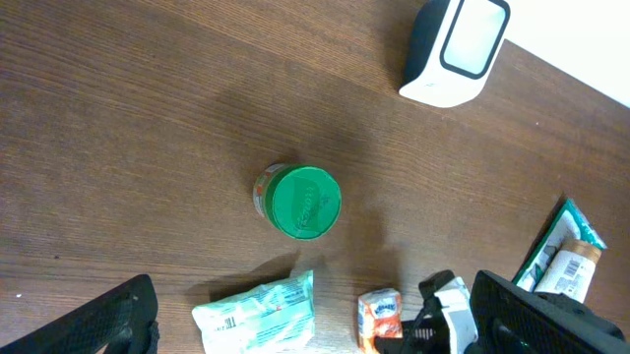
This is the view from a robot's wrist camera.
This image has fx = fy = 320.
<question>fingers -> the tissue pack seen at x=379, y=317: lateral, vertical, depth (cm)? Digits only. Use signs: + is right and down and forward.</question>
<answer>7.6, 24.9, 20.1</answer>
